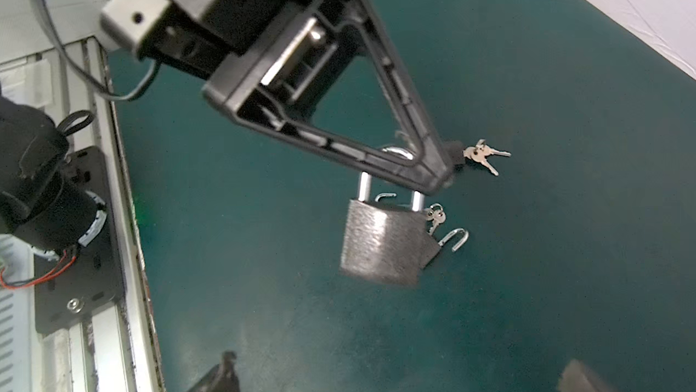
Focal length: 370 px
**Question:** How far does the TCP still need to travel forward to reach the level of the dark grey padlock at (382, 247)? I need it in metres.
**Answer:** About 0.053 m, forward only.

